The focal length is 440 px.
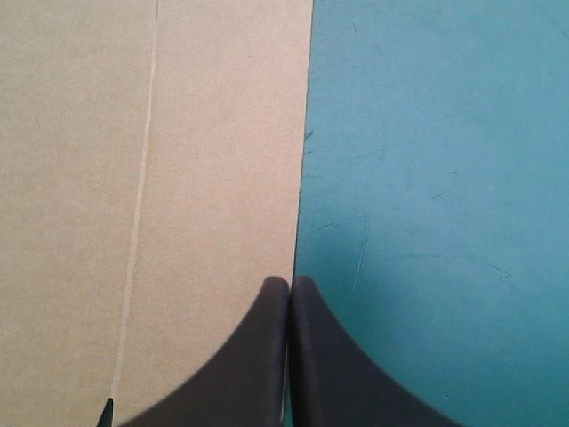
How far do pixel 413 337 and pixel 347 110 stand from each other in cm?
13.7

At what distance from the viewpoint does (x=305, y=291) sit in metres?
0.108

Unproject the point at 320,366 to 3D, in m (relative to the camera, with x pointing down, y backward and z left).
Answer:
(0.030, -0.077, -0.006)

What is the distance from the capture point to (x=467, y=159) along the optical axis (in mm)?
256

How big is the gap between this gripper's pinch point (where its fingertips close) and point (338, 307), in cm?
14.0

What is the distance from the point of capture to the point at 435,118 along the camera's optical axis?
261 mm

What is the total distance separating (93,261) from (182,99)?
11.5 cm

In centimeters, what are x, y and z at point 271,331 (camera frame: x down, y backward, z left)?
(2.8, -8.9, 0.2)

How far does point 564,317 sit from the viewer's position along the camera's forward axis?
0.240 meters

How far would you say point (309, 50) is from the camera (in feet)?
0.897

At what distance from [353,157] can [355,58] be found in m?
0.062

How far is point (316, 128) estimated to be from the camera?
26.9 cm

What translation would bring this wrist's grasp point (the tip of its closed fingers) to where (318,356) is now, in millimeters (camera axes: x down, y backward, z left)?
(-2, 42, -5)

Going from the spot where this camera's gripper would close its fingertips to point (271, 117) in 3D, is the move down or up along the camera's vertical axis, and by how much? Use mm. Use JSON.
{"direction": "up", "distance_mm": 78}

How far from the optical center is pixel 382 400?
2.60 inches

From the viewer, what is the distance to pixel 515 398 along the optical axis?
9.38 inches

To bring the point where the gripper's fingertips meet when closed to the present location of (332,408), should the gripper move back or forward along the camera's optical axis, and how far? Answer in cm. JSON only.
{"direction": "back", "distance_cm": 5.9}

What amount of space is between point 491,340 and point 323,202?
11.9 cm

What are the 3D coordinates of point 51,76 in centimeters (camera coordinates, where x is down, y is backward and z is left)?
(-7.7, -29.1, 15.3)

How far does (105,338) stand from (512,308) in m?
0.235

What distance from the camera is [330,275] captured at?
0.844 feet

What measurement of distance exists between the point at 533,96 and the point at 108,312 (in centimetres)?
28.1
